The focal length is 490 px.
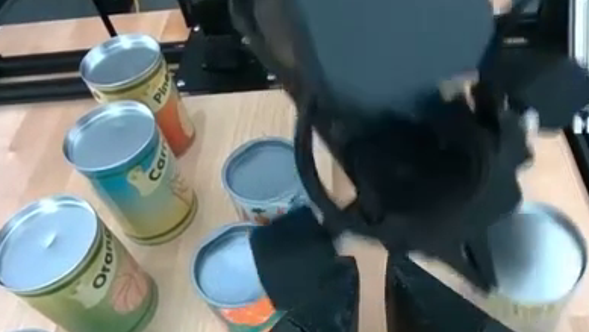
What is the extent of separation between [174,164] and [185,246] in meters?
0.069

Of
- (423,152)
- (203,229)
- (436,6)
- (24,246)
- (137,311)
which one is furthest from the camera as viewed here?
(203,229)

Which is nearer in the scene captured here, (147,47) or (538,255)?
(538,255)

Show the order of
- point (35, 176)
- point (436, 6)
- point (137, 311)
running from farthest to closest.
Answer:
point (35, 176)
point (137, 311)
point (436, 6)

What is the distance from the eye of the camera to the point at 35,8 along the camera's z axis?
2.524 m

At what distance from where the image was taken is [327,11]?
13.4cm

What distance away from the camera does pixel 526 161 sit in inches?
7.16

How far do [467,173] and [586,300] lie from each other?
27.6cm

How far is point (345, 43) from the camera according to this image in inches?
5.35

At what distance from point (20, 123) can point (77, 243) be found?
380 mm

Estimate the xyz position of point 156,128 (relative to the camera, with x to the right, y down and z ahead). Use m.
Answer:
(-0.098, -0.027, 0.359)

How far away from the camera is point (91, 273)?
301mm

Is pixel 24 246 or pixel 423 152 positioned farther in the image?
pixel 24 246

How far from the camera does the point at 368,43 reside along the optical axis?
5.39 inches

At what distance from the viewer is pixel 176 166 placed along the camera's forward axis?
1.278 ft

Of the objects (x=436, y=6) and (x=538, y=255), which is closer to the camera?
(x=436, y=6)

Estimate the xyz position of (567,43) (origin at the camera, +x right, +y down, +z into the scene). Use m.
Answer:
(0.289, -0.130, 0.507)

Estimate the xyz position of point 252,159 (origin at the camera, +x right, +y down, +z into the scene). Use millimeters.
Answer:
(-32, -4, 382)

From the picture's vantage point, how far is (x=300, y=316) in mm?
74

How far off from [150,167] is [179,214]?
60 millimetres

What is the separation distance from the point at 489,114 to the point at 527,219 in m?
0.150

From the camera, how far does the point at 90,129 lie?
370 mm

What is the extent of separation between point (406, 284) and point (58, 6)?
9.209 ft
